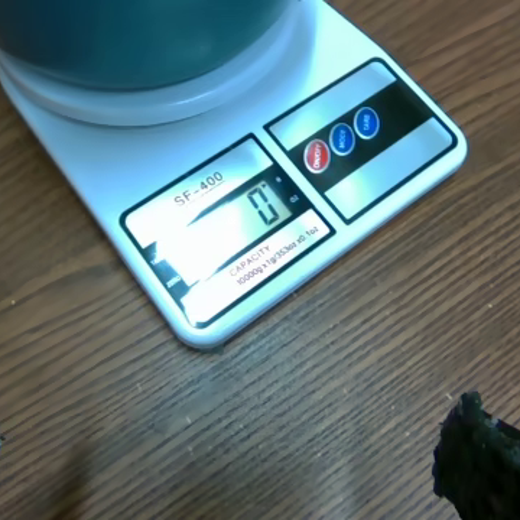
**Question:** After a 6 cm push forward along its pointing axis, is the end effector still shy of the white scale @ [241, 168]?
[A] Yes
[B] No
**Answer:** A

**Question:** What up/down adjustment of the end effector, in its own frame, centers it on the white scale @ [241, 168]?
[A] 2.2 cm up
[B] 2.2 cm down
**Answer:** A

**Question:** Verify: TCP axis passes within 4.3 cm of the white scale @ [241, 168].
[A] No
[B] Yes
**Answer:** B

